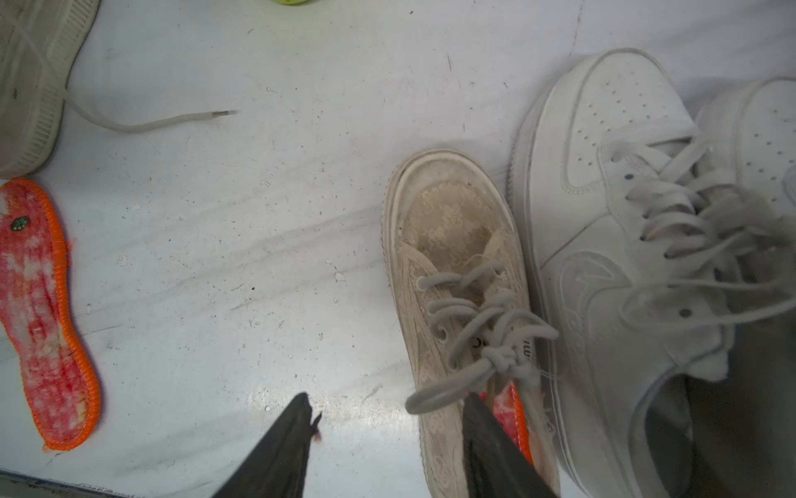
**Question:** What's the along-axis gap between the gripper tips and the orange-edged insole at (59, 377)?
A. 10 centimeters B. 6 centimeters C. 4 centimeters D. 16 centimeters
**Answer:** A

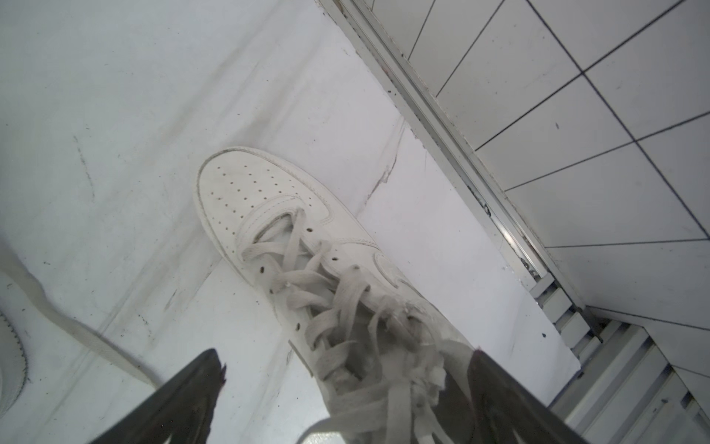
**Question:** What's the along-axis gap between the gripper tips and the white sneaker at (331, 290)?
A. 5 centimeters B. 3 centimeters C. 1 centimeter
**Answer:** A

